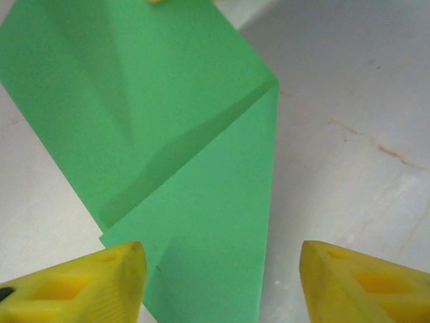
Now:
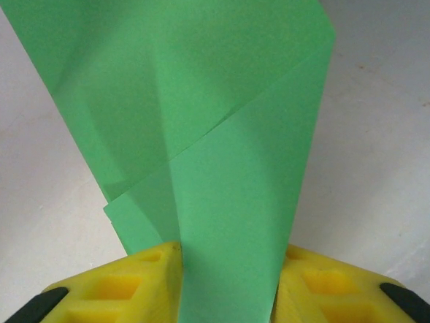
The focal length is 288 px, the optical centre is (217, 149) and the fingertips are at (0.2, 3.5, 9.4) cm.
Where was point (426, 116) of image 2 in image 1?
[331, 131]
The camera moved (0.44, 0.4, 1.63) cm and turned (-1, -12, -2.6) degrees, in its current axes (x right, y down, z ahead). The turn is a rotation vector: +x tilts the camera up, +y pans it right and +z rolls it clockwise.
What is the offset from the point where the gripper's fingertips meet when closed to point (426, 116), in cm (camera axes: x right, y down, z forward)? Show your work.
Match in image 1: (331, 131)
Lens distortion: small, but the point shifts too little to triangulate reliably
Estimated depth ~ 9.7 cm
Right of the camera = (x - centre x) * depth / focal length = (426 - 217) * 9.7 / 288 = 7.0 cm
Down from the camera = (y - centre y) * depth / focal length = (116 - 149) * 9.7 / 288 = -1.1 cm
Offset = (right, down, depth) - fingertips = (7.0, -1.1, 9.7) - (0.2, 3.5, 9.4) = (6.8, -4.6, 0.3) cm
Between the fingers? no
